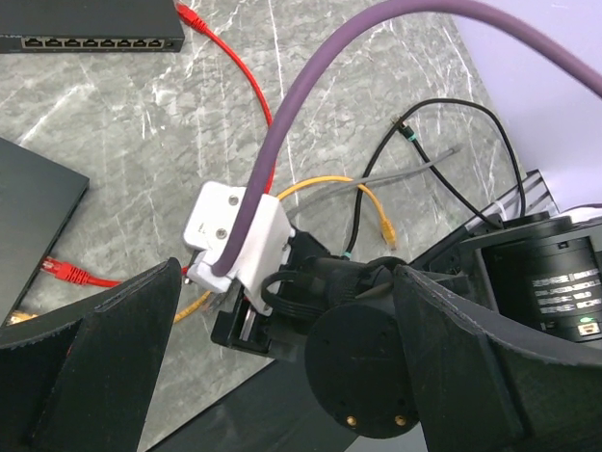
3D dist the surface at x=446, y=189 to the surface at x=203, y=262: 46.5 cm
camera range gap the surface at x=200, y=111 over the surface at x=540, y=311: 21.8 cm
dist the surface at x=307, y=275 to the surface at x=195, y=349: 16.0 cm
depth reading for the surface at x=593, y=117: 60.6 cm
